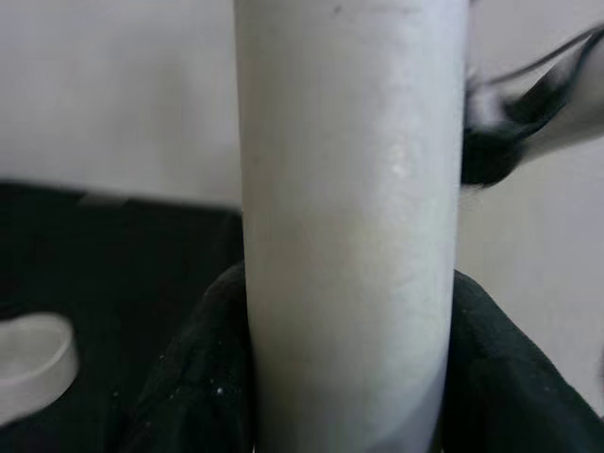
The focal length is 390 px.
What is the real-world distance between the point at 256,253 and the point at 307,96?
2.5 cm

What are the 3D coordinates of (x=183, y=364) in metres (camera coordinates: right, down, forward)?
(-0.019, 0.021, 0.058)

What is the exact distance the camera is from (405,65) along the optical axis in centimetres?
5.3

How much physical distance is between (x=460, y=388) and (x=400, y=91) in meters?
0.048

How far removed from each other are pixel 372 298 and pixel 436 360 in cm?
1.7

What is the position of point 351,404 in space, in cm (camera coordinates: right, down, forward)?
(0.7, 2.7, 5.8)

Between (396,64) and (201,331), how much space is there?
0.051m

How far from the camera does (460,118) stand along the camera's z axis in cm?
6.0

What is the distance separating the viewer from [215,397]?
0.056 m

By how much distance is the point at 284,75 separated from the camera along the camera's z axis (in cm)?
5.4

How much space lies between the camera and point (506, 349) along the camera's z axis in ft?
0.190

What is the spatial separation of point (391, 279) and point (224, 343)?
0.029m

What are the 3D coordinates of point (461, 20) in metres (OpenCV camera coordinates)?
(0.023, -0.030, 0.055)

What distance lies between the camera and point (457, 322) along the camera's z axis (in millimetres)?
64

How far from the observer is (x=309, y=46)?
0.052 meters

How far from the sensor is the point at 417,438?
61mm

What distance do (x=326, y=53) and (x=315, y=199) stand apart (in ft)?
0.067

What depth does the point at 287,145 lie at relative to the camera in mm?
55
